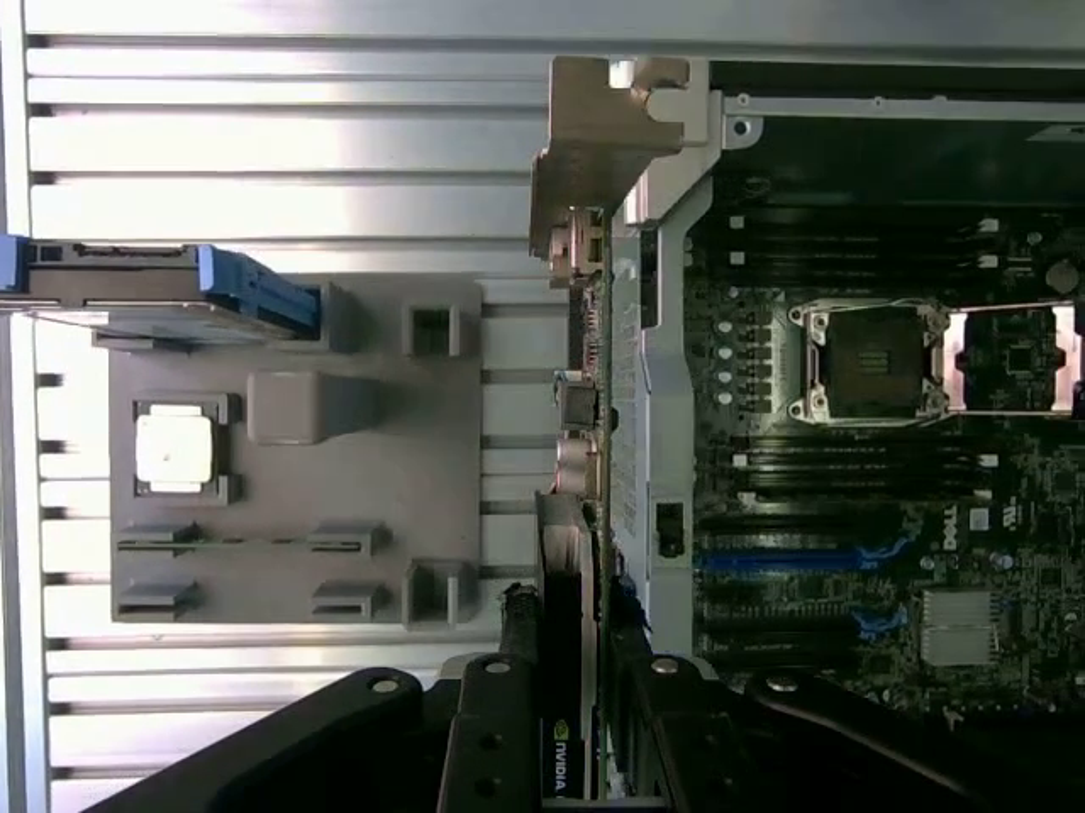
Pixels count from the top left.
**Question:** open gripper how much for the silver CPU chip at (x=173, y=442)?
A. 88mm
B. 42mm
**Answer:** B.

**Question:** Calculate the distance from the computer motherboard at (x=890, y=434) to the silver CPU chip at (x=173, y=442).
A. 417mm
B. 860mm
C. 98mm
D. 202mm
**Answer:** A.

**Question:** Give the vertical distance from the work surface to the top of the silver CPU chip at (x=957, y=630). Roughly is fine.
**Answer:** 18mm

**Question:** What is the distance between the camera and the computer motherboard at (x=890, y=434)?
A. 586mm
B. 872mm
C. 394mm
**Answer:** C.

